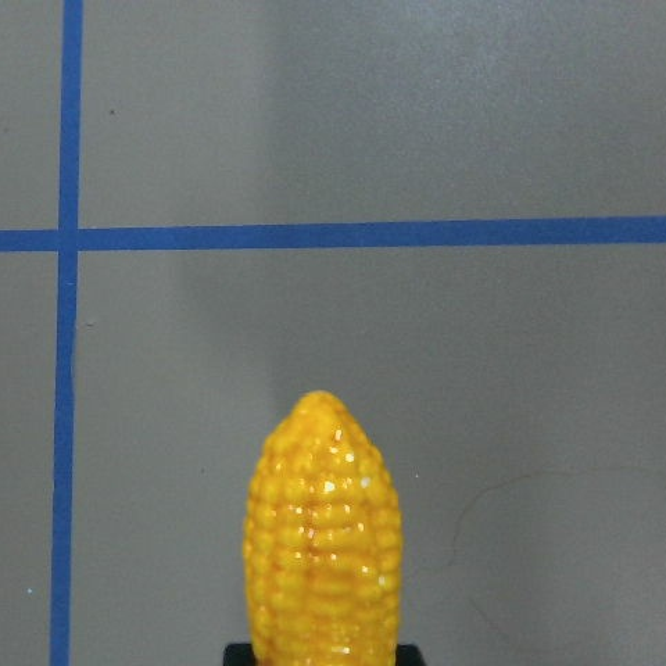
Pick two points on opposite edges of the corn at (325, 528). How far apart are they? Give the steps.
Physical size ≈ 3.5 cm
Edge pixels: (244, 528), (400, 528)
Size in pixels = 400 - 244 = 156 px
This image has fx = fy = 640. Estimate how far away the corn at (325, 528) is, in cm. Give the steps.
Depth = focal length · physical size / size in pixels = 640 · 3.5 / 156 = 14.4 cm
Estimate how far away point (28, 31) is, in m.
0.299
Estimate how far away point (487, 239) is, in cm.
25.4
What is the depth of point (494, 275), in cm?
25.4
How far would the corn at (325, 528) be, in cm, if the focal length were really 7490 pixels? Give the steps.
Depth = focal length · physical size / size in pixels = 7490 · 3.5 / 156 = 168.0 cm
